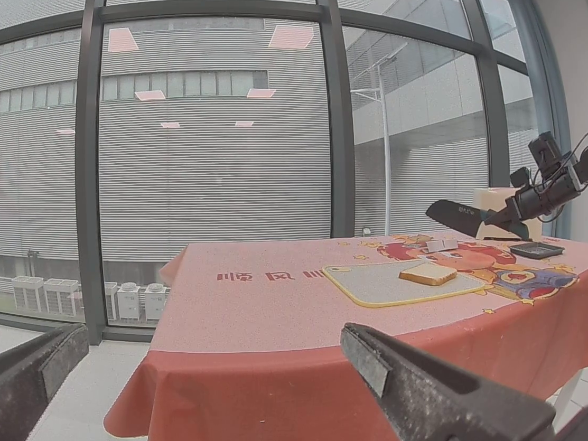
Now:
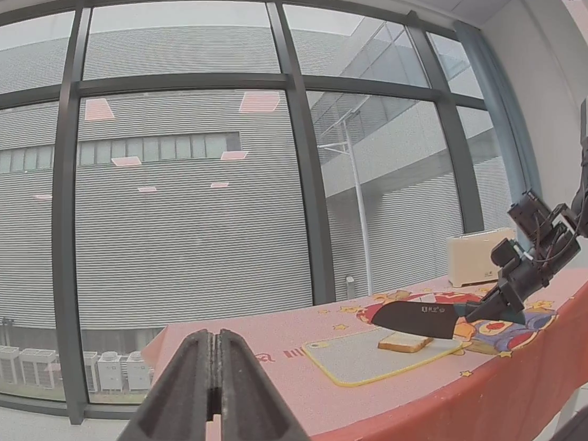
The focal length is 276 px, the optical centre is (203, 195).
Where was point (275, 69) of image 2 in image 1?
[310, 1]
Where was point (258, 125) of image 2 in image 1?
[288, 63]
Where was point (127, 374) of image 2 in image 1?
[144, 304]
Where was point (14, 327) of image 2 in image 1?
[39, 258]
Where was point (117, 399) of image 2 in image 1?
[134, 324]
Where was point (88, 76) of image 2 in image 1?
[111, 3]
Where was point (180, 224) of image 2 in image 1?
[204, 158]
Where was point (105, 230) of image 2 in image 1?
[128, 165]
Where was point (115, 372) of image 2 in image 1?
[134, 302]
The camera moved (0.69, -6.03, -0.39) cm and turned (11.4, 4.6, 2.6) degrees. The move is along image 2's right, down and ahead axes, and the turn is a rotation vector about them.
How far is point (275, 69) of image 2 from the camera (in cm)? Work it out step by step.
In image 1: (310, 1)
Lens distortion: too large to triangulate
Estimated depth ≈ 181.9 cm
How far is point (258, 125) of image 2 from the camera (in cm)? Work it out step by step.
In image 1: (288, 63)
Lens distortion: too large to triangulate
Estimated depth ≈ 174.5 cm
